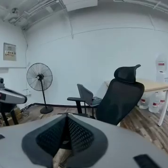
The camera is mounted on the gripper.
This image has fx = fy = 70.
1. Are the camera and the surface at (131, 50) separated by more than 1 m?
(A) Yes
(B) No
(A)
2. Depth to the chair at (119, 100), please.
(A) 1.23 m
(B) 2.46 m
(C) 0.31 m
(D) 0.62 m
(D)
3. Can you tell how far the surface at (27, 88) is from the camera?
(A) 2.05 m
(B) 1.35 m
(A)
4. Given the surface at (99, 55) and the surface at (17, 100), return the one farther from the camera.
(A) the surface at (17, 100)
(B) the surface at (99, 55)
(B)
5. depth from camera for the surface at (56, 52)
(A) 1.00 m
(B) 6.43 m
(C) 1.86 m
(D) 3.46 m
(C)
